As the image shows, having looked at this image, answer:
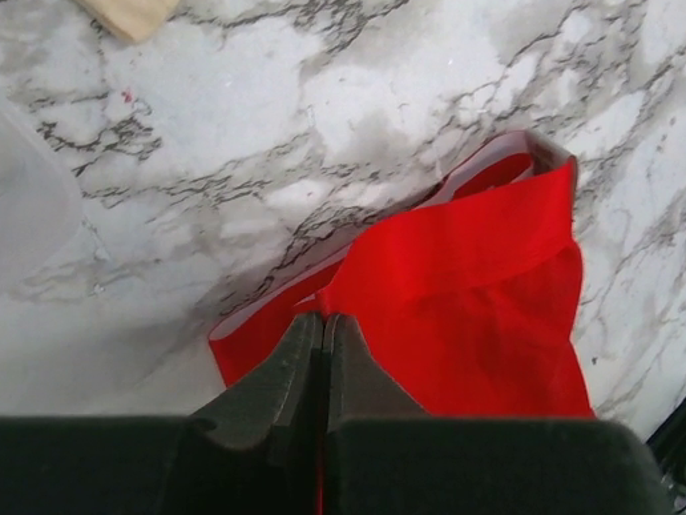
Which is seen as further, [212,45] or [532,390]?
[532,390]

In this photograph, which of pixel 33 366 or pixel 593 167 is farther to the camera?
pixel 593 167

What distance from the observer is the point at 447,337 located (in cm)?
22.1

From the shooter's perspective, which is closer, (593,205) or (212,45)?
(212,45)

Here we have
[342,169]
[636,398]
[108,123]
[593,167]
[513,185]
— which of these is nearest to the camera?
[108,123]

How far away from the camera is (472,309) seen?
222mm

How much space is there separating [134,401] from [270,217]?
0.070 m

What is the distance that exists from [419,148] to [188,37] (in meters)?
0.093

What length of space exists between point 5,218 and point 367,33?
0.120m

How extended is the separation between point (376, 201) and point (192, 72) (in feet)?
0.261

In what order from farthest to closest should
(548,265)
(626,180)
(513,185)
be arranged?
(626,180), (548,265), (513,185)

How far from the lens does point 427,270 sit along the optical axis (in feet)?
0.669

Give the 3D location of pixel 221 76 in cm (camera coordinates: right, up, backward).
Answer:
(-3.4, 5.1, -14.8)

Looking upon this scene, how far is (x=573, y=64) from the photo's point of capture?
24.2cm

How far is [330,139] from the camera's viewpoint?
0.174m

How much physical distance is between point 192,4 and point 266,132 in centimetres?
4.0

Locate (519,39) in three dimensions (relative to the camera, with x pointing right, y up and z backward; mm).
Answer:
(74, 91, -216)

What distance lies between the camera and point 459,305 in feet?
0.719

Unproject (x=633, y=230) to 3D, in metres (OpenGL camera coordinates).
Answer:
(0.182, 0.017, -0.321)

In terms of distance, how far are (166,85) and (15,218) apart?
51 mm

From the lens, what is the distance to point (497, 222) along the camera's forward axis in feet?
0.673

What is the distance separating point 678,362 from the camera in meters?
0.433

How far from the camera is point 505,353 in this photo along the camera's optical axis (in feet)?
0.762
